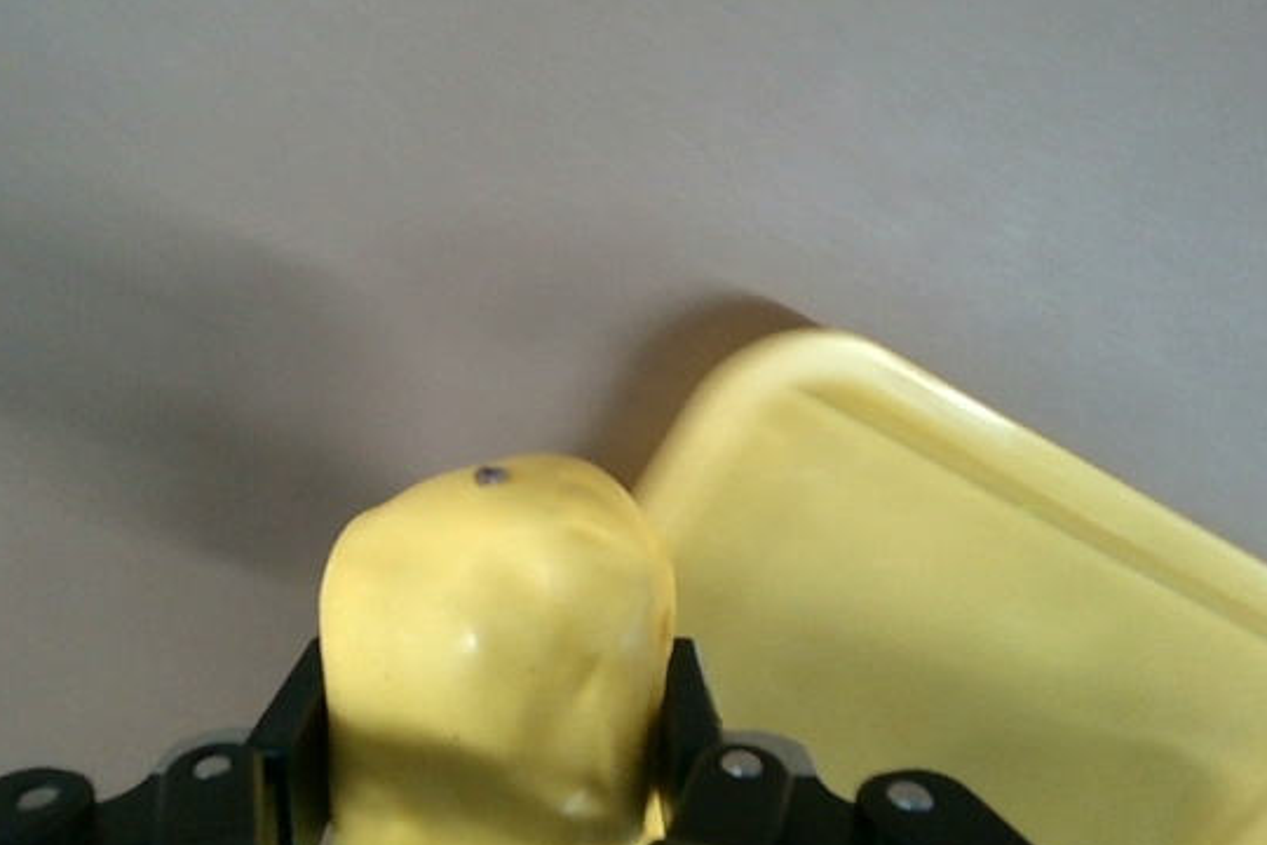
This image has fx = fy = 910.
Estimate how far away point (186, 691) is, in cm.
26.9
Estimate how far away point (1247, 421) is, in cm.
25.9
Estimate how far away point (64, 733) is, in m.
0.27
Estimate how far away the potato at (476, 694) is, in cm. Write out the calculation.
Physical size ≈ 5.0 cm
Endpoints: (324, 694), (662, 694)
Size in the image = 662 - 324 = 338 px
Depth = focal length · physical size / size in the image = 910 · 5.0 / 338 = 13.5 cm
